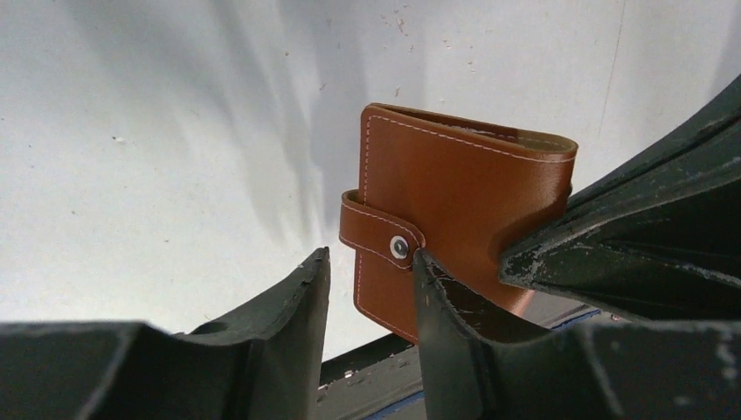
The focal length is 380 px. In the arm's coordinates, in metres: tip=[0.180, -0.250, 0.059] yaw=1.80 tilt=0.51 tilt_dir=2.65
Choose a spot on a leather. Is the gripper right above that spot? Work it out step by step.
Leather: at (467, 179)
Going straight down, the gripper lands at: (363, 249)
Offset right in the picture ≈ 0.029 m
Offset up in the picture ≈ 0.036 m
Picture right, in the arm's axes = (cos(yaw), sin(yaw)) = (cos(1.80), sin(1.80)) = (-0.227, 0.974)
Picture up, in the arm's axes = (-sin(yaw), cos(yaw)) = (-0.974, -0.227)
Move = offset right × picture right + offset up × picture up = 0.029 × (-0.227, 0.974) + 0.036 × (-0.974, -0.227) = (-0.042, 0.020) m
Goal = tip + move = (0.180, -0.250) + (-0.042, 0.020) = (0.138, -0.230) m
Length of the move = √((-0.042)² + 0.020²) = 0.047 m
Lined up (within 0.02 m)? 0.047 ≥ 0.02, so no
